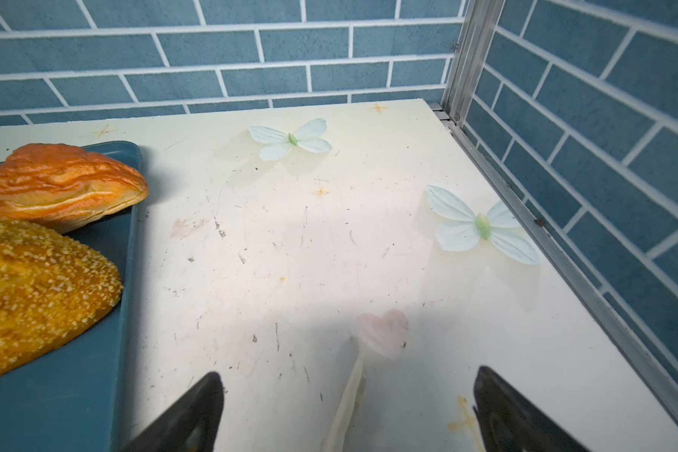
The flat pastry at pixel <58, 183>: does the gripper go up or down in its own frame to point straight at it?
up
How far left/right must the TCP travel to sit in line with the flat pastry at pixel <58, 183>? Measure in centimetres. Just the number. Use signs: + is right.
-22.4
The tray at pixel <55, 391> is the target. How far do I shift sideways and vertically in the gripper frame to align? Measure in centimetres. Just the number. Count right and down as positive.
[-16.9, 5.5]
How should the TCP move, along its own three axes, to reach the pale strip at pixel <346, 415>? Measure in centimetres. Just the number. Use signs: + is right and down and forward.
[0.3, 6.6, 2.7]
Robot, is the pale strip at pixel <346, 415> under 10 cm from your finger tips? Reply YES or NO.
YES
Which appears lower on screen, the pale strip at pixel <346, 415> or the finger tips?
the pale strip at pixel <346, 415>
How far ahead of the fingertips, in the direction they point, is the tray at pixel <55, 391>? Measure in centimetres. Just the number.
3.6
